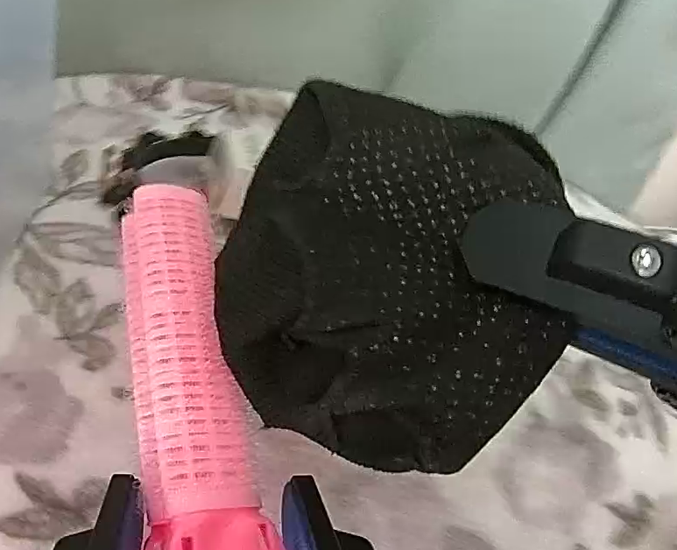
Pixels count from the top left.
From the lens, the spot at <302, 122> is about 12 centimetres away.
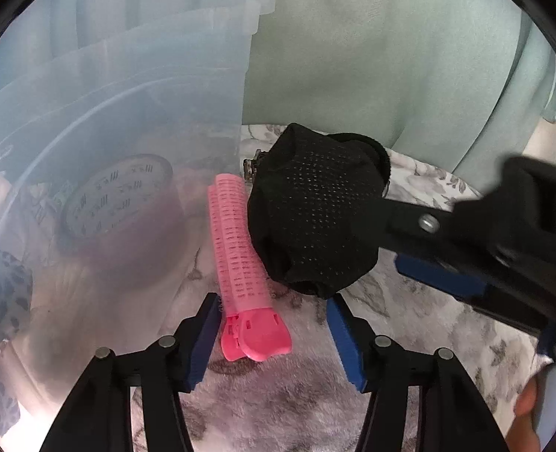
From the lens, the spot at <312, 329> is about 12 centimetres away.
